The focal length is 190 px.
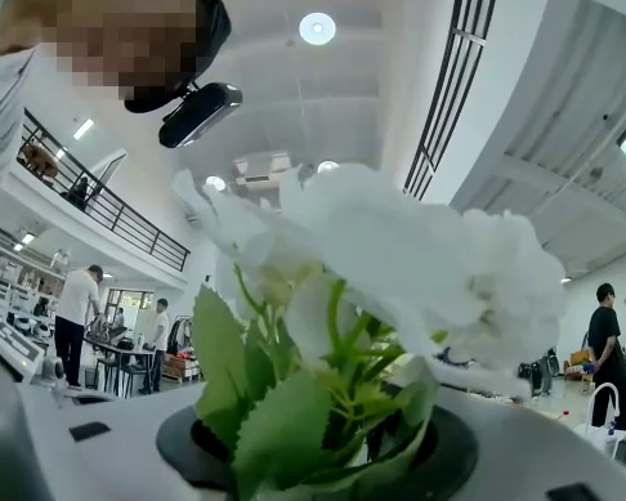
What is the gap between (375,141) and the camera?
14.373 feet

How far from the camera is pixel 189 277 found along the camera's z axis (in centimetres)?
524.4

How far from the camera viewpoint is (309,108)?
395.9 centimetres

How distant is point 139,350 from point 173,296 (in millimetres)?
3461

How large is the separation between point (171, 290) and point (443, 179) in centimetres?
667.2

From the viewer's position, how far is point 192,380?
3.36 meters

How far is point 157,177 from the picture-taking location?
4.62m

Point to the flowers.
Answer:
(414, 268)

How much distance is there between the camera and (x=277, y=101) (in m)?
3.85

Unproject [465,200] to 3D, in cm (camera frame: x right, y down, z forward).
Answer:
(138.9, -49.8, 152.4)

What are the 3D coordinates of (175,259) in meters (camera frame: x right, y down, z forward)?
(-4.141, 0.178, 5.216)

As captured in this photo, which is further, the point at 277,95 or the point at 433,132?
the point at 277,95

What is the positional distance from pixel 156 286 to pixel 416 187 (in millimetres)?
7009

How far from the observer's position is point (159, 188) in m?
4.72

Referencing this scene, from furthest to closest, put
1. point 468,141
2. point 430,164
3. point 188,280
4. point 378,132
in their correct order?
point 188,280 → point 378,132 → point 430,164 → point 468,141

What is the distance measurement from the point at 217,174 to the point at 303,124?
118.71 inches

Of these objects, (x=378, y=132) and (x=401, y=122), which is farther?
(x=378, y=132)

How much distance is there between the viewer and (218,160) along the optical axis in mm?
5148
